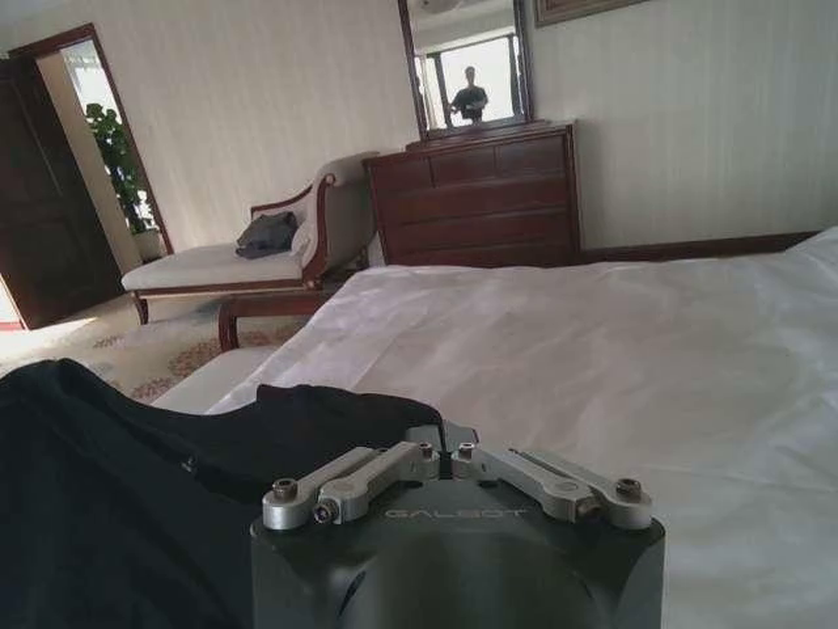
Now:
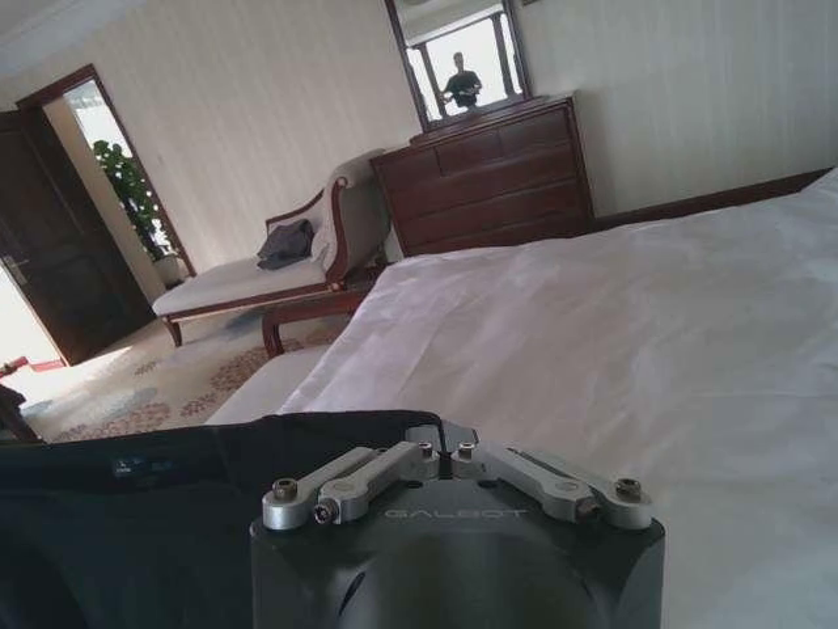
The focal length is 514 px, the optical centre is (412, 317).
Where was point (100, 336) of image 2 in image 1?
[65, 302]
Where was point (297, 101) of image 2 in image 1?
[298, 91]
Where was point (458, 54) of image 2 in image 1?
[471, 68]
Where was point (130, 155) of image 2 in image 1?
[120, 122]
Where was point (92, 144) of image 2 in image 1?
[85, 106]
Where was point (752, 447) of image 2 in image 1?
[691, 534]
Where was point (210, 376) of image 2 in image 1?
[169, 360]
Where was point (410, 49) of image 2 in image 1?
[421, 57]
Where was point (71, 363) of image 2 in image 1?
[30, 327]
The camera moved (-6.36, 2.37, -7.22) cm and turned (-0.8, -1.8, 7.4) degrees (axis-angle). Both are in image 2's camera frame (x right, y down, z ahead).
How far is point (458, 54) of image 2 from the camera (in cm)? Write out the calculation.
In image 1: (471, 68)
Lens distortion: small
Corrected for the turn = (471, 68) rotated by (0.8, 1.8, -7.4) degrees = (454, 52)
Shift in x = 454 - 458 = -4 px, too small to triangulate
Depth ≈ 304.0 cm
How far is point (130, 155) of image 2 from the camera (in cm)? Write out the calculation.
In image 1: (120, 122)
Lens distortion: small
Corrected for the turn = (120, 122) rotated by (0.8, 1.8, -7.4) degrees = (117, 155)
Shift in x = 117 - 130 = -13 px
Pixels from centre = 117 - 412 = -295 px
Depth = (focal length * move right - pixels from centre * move ahead) / shift = (514 * (-6.36) - (-295) * (-7.22)) / (-13) = (-3269.04 - 2129.9) / (-13) = -5398.94 / (-13) = 415.3 cm
